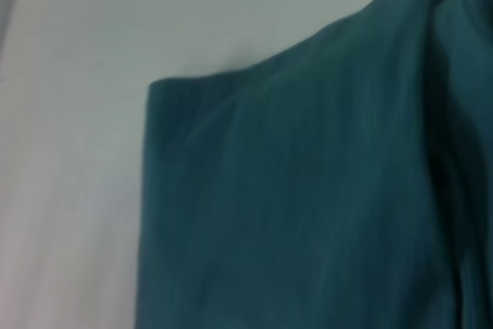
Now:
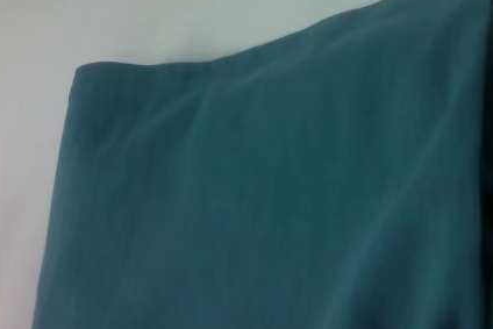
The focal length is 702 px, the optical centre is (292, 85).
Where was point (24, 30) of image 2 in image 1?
[112, 54]
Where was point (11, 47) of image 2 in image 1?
[103, 68]
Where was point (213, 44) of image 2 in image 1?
[247, 54]
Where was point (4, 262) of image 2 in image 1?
[116, 237]
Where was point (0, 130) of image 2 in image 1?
[103, 136]
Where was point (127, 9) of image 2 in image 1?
[184, 30]
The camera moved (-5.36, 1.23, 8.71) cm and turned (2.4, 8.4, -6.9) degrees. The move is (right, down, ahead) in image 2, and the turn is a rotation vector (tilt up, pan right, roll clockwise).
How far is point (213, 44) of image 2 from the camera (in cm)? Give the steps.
In image 1: (247, 54)
Lens distortion: small
With the camera's turn undone = (247, 54) rotated by (-2.4, -8.4, 6.9) degrees = (145, 72)
Disparity in x = 145 - 213 = -68 px
Pixels from centre = 145 - 292 = -147 px
Depth = (focal length * move right - pixels from centre * move ahead) / disparity = (702 * (-5.36) - (-147) * 8.71) / (-68) = (-3762.72 - (-1280.37)) / (-68) = -2482.35 / (-68) = 36.5 cm
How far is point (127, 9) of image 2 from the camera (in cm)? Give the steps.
In image 1: (184, 30)
Lens distortion: small
With the camera's turn undone = (184, 30) rotated by (-2.4, -8.4, 6.9) degrees = (82, 39)
Disparity in x = 82 - 127 = -45 px
Pixels from centre = 82 - 292 = -210 px
Depth = (focal length * move right - pixels from centre * move ahead) / disparity = (702 * (-5.36) - (-210) * 8.71) / (-45) = (-3762.72 - (-1829.1)) / (-45) = -1933.62 / (-45) = 43.0 cm
